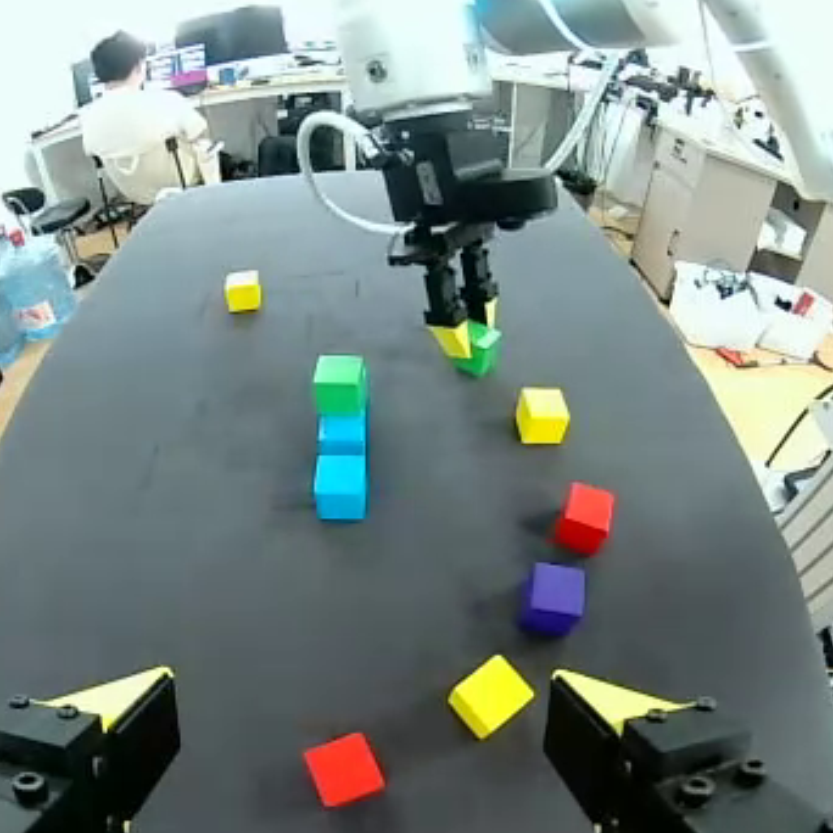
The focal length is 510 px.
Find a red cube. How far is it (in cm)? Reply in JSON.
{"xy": [344, 766], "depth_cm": 21.8}
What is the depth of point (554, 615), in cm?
26.2
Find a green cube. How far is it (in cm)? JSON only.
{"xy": [339, 371], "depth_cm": 33.4}
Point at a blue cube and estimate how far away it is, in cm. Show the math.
Location: (339, 473)
Endpoints: (340, 456), (340, 520)
Apparent span = 520 - 456 = 64 px
Real span ~ 4.0 cm
Distance = focal length * real span / apparent span = 510 * 4.0 / 64 = 31.9 cm
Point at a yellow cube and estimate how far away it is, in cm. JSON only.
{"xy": [490, 692], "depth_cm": 23.6}
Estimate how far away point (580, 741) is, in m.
0.084
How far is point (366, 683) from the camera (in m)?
0.271
